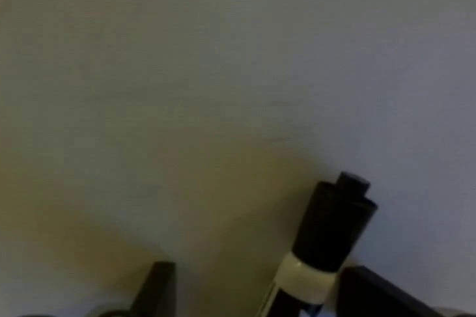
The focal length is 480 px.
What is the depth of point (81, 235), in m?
0.160
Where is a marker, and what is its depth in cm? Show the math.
Location: (340, 207)
Edges: (278, 270), (328, 297)
Apparent size = sqrt((328 - 278)^2 + (297 - 270)^2) = 57 px
Real size ≈ 1.7 cm
Distance from the camera = focal length * real size / apparent size = 480 * 1.7 / 57 = 14.3 cm
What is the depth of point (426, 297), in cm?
16.5
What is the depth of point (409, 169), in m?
0.148
